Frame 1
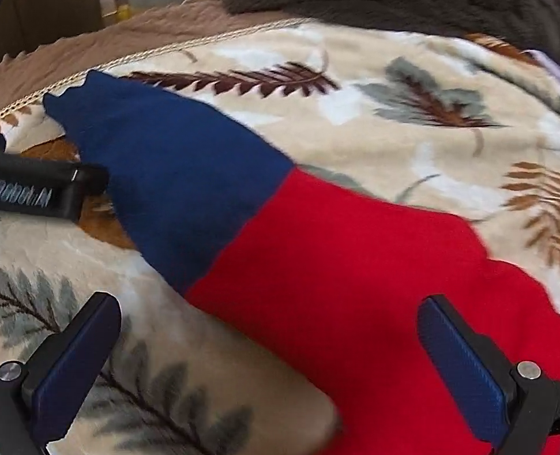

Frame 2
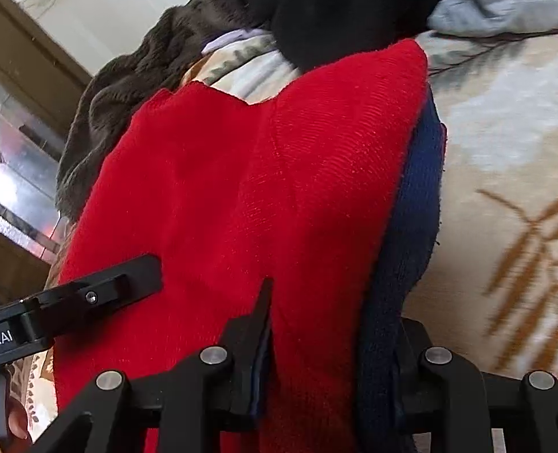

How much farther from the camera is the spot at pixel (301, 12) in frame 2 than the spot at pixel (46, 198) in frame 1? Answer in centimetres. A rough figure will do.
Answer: 19 centimetres.
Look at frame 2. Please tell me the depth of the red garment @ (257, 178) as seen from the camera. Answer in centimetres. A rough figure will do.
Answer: 13 centimetres.
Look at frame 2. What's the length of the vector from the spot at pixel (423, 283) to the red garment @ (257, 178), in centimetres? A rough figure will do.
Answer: 12 centimetres.
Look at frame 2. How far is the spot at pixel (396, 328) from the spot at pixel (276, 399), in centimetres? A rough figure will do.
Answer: 4 centimetres.
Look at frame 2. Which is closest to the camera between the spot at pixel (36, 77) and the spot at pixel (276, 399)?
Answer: The spot at pixel (276, 399).
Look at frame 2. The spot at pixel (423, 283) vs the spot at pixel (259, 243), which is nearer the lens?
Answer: The spot at pixel (259, 243).
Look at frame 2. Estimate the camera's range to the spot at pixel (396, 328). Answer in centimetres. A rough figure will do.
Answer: 9 centimetres.
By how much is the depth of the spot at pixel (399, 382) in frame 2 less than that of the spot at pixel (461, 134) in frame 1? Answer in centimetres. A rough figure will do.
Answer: 21 centimetres.
